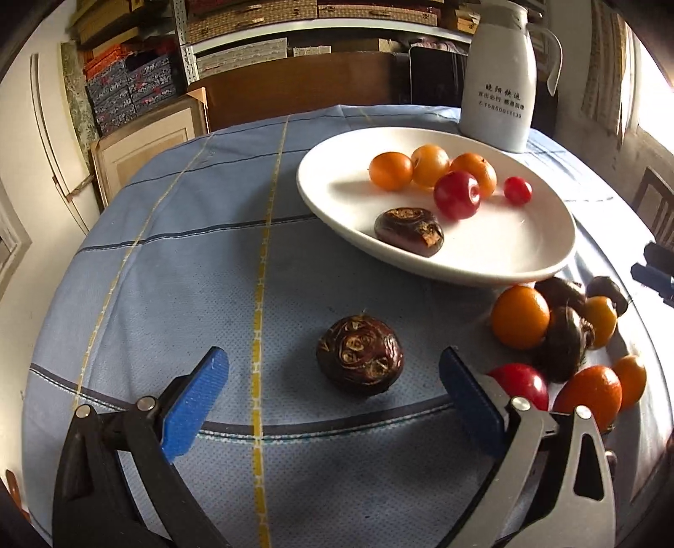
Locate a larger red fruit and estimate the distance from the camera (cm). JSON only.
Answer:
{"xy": [456, 194], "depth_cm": 16.8}

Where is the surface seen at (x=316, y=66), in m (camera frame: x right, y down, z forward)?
(-0.067, -0.867, 0.805)

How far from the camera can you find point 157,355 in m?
0.136

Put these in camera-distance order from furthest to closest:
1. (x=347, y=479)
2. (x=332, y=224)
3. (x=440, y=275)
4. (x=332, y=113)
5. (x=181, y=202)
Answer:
(x=332, y=113)
(x=181, y=202)
(x=332, y=224)
(x=440, y=275)
(x=347, y=479)

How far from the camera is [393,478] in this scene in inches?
3.54

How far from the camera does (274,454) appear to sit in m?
0.101

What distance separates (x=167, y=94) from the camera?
2.534ft

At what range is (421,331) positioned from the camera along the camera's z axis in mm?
140

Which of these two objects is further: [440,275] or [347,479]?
[440,275]

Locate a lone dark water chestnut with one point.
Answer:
(359, 355)

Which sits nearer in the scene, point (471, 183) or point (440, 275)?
point (440, 275)

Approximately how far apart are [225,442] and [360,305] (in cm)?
11.1

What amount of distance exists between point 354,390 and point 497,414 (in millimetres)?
66

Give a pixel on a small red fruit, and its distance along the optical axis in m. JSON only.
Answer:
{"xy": [518, 191], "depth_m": 0.194}

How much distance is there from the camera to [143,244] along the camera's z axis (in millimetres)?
213

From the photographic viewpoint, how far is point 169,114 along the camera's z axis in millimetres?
760

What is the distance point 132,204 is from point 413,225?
1.209 feet

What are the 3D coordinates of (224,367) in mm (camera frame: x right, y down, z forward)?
(-50, 41, 107)

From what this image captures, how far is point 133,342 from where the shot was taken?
0.142 metres

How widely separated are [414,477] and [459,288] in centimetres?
11.9
